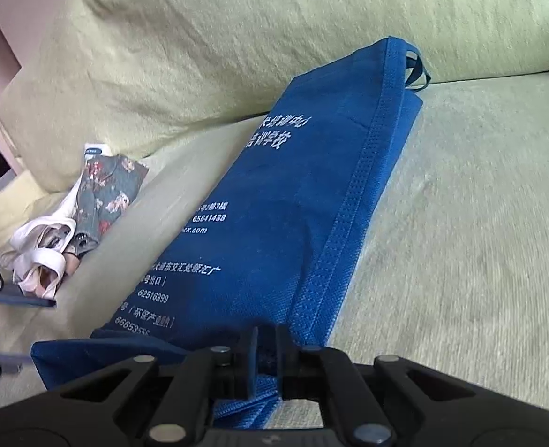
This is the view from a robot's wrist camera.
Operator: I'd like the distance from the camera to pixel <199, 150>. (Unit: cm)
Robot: about 57.8 cm
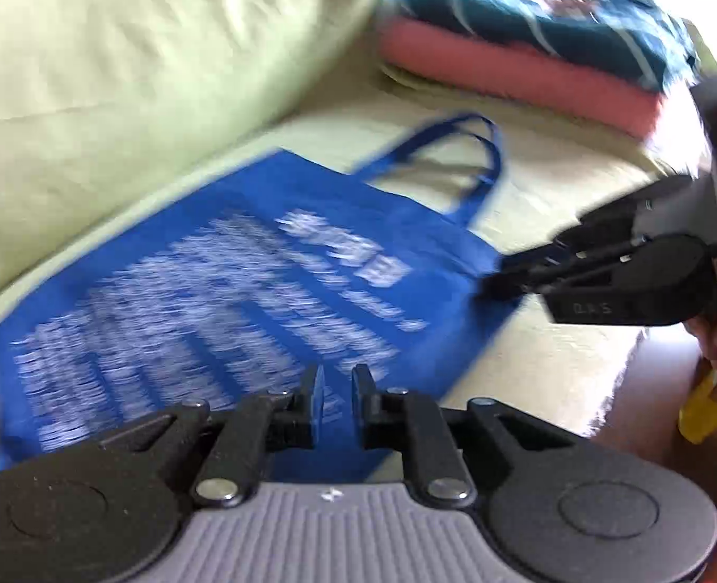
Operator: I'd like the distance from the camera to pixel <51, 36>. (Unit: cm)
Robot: about 30.7 cm
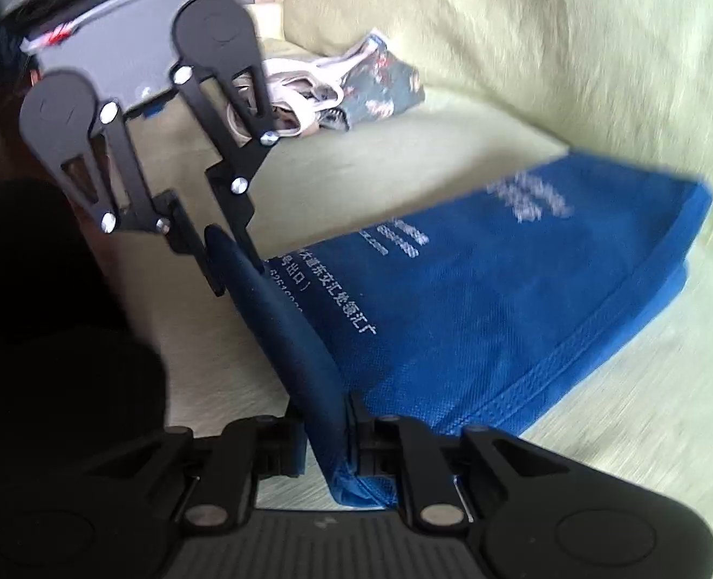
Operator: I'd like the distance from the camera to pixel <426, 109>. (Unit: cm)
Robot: about 60.1 cm
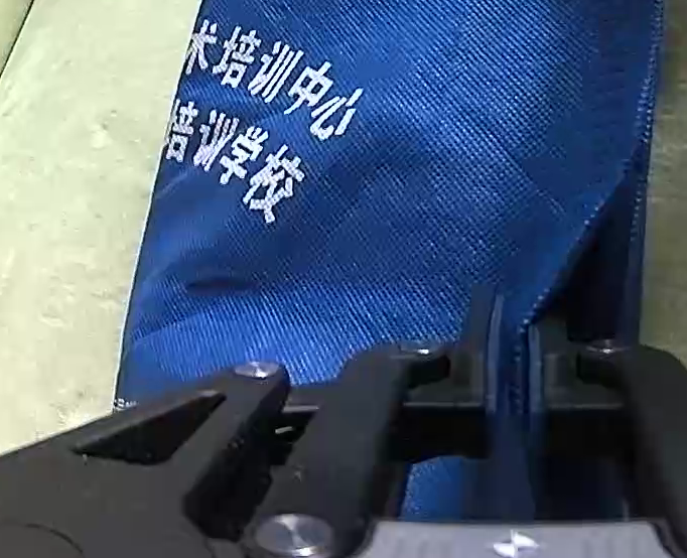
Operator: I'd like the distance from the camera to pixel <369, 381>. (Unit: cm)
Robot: about 10.1 cm
